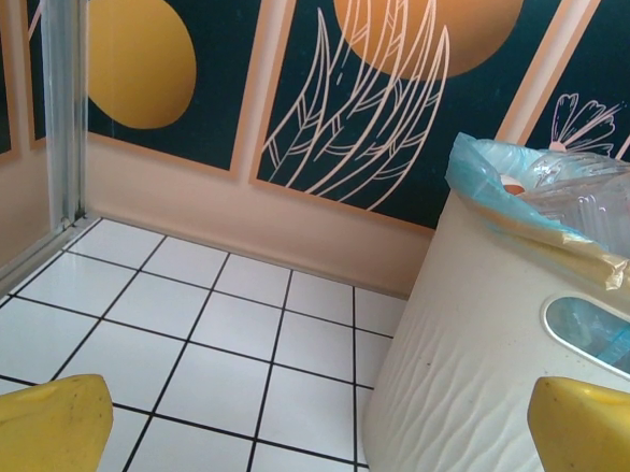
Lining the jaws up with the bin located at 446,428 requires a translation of 94 mm to the right and 186 mm down.
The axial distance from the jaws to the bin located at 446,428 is 147 mm.
